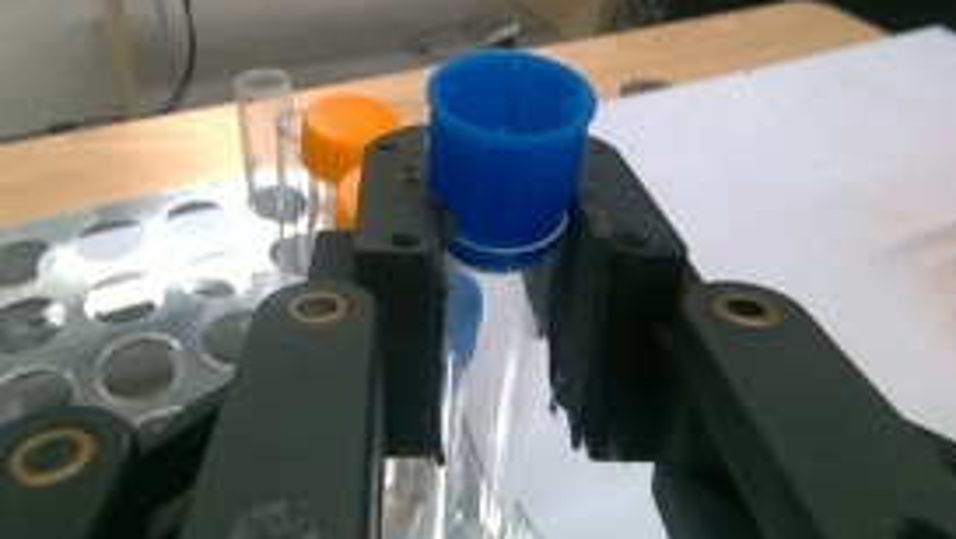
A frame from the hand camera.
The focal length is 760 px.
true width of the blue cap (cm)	1.8
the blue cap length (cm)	2.7
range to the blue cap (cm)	8.7
